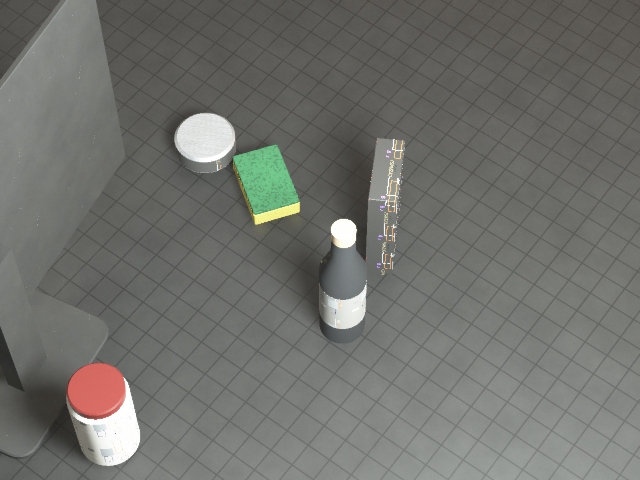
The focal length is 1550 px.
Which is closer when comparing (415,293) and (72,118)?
(72,118)

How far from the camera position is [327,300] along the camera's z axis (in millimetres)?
1950

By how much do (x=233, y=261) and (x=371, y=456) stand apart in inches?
13.33

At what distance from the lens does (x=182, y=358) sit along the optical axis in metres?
2.022

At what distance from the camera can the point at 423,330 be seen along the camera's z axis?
2.042 m

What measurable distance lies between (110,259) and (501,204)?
54.1cm

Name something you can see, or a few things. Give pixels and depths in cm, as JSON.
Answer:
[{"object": "box", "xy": [384, 205], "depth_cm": 194.4}, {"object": "bottle", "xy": [342, 286], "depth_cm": 191.1}]

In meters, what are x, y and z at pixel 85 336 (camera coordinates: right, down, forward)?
(-0.306, 0.126, 2.028)

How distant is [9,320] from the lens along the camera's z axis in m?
1.856

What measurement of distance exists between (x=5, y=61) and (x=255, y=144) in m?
0.400

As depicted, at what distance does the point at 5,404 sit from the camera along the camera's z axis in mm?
1976

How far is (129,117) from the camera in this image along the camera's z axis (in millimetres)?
2228

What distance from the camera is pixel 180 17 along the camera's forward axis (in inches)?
91.58

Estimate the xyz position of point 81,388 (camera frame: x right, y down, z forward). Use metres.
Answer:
(-0.282, 0.176, 1.837)

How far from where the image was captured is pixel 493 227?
212.7 cm

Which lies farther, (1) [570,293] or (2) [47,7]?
(2) [47,7]

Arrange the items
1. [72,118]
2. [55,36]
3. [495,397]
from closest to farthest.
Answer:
1. [55,36]
2. [72,118]
3. [495,397]

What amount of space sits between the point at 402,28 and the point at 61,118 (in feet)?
2.176
